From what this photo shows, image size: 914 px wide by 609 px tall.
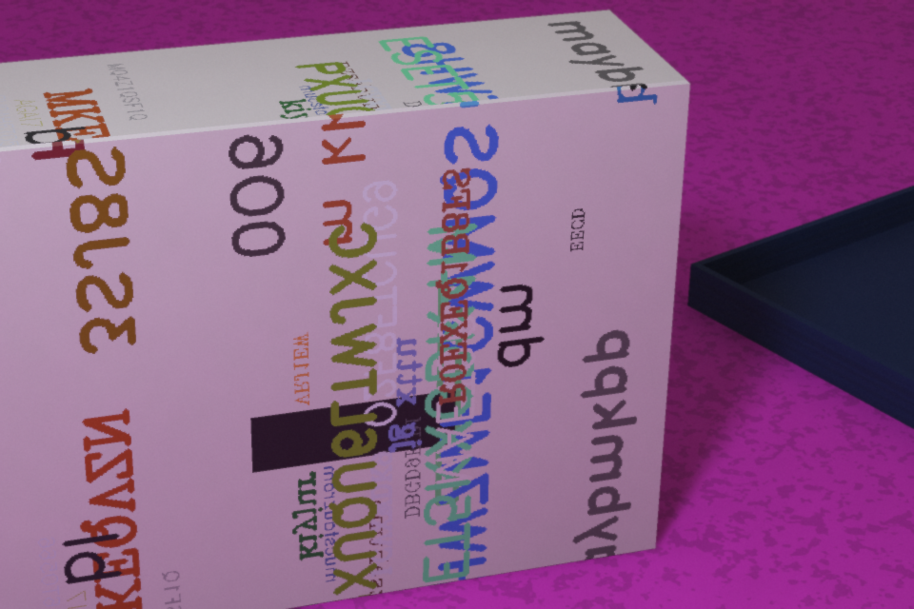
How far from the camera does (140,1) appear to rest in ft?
3.523

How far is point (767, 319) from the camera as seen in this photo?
2.430ft

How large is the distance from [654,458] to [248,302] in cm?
14.1

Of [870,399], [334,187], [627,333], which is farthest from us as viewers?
[870,399]

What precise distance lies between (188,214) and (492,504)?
136 millimetres

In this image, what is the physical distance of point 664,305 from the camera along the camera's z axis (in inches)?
23.18

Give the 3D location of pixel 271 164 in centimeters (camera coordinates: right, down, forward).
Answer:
(-4.8, -3.7, 53.2)

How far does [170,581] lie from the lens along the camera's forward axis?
581mm

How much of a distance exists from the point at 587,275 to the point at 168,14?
53.4 centimetres

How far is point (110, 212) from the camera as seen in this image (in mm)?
525

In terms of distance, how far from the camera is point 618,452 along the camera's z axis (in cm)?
60.8

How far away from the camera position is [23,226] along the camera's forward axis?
1.703 feet

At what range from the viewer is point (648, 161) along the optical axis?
22.25 inches

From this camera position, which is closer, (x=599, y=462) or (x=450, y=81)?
(x=450, y=81)

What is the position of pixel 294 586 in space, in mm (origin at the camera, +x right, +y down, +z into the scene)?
(-47, 82, 595)

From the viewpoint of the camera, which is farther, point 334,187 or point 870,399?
point 870,399

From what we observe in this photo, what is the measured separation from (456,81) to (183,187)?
82mm

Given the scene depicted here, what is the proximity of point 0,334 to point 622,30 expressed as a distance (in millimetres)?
198

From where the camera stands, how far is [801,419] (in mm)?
701

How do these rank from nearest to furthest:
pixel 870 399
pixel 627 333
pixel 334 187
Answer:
pixel 334 187
pixel 627 333
pixel 870 399

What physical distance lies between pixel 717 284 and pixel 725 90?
238 millimetres

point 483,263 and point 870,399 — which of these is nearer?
point 483,263

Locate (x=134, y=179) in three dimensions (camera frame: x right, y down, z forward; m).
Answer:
(-0.083, -0.032, 0.522)
